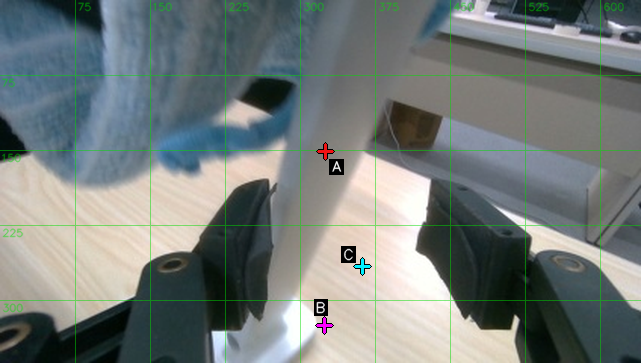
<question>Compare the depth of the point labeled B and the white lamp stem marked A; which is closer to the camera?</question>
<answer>the white lamp stem marked A</answer>
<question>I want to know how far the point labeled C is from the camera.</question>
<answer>about 0.319 m</answer>
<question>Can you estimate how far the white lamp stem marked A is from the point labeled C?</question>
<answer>about 0.230 m</answer>
